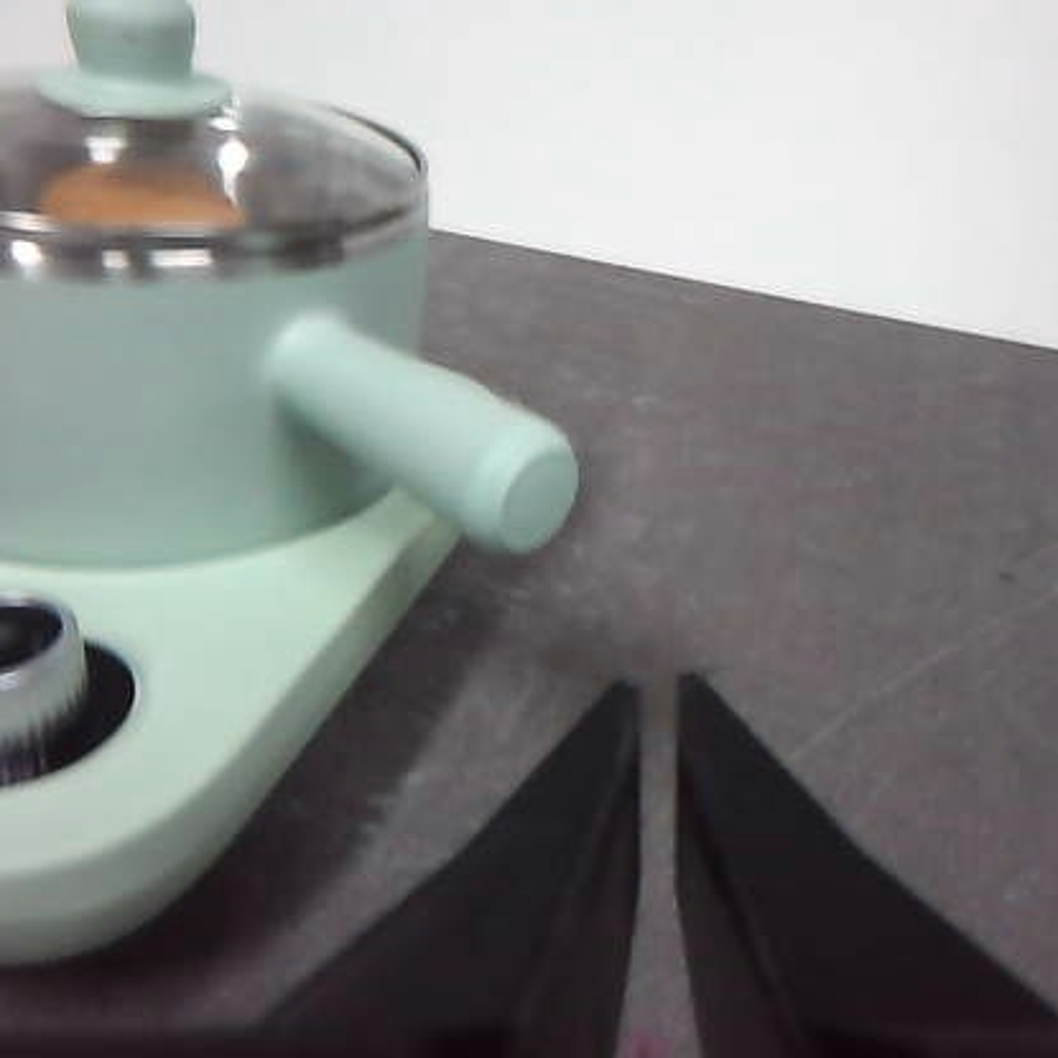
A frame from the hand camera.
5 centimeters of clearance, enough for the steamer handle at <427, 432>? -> yes
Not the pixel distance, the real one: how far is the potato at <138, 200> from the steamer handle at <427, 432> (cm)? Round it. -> 9 centimeters
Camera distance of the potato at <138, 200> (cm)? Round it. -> 27 centimeters
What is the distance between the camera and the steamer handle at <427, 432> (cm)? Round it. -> 26 centimeters
